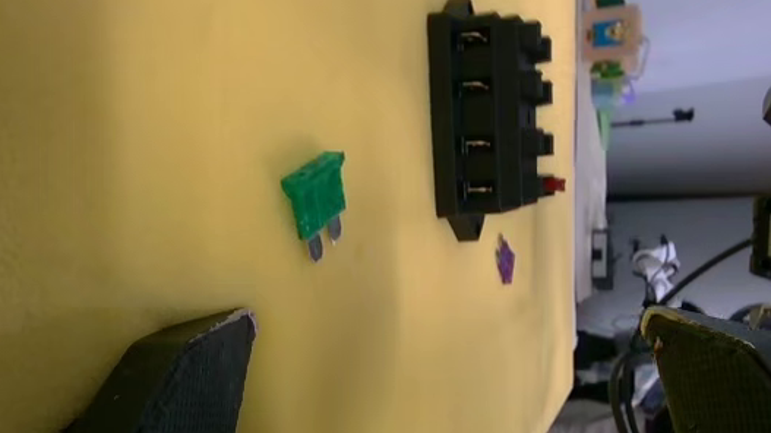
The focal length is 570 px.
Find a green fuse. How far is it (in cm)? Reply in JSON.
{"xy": [313, 187], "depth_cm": 11.5}
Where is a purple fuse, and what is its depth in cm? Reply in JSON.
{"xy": [505, 255], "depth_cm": 28.0}
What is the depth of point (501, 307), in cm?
27.4
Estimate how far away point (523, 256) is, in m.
0.322
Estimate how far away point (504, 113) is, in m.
0.190
